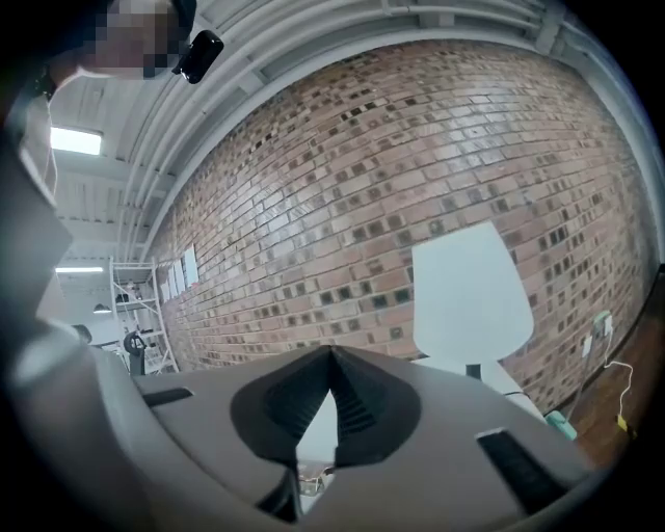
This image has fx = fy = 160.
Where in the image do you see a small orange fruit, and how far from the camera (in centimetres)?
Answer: I can't answer that: there isn't a small orange fruit in the photo.
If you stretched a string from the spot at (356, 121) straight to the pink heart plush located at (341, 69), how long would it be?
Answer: I don't see a pink heart plush.
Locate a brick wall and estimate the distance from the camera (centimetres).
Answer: (342, 187), 53.6cm
